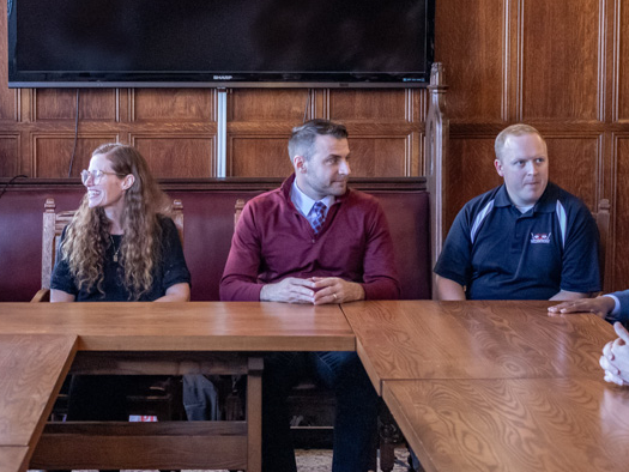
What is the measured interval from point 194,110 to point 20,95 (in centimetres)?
88

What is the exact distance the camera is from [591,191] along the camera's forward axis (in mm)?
5660

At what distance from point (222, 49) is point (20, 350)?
119 inches

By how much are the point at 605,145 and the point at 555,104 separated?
0.33 m

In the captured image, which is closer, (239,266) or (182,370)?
(182,370)

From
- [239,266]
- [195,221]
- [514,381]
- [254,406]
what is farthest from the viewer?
[195,221]

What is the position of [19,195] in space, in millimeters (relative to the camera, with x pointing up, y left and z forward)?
(188, 1385, 5032)

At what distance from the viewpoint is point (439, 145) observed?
5.25 meters

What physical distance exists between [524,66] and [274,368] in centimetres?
274

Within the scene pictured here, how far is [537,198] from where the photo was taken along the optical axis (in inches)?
155

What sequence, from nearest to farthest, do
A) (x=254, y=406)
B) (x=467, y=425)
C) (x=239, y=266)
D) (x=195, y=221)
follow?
(x=467, y=425) → (x=254, y=406) → (x=239, y=266) → (x=195, y=221)

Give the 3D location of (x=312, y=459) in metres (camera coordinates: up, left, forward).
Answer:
(-0.90, 0.01, 4.42)

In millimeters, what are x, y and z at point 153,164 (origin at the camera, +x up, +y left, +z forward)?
(360, 810, 5449)

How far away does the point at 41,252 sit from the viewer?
500 centimetres

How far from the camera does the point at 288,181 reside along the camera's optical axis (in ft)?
12.9

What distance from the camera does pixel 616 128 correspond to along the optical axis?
18.5 feet

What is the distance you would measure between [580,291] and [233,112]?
222 cm

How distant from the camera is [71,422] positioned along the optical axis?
308 cm

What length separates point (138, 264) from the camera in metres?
3.65

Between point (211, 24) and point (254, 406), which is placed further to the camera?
point (211, 24)

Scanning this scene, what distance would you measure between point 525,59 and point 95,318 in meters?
3.20

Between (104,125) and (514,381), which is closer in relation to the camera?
(514,381)

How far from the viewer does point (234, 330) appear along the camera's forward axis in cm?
291
